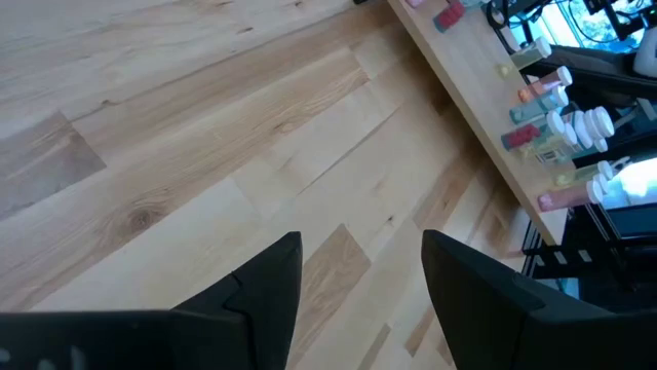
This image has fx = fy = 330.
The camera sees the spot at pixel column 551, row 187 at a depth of 46 cm.
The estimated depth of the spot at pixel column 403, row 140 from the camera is 37 cm.
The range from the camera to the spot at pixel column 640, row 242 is 63 cm.
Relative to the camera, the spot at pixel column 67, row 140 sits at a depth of 19 cm.
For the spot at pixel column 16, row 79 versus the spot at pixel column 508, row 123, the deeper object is the spot at pixel column 508, row 123.
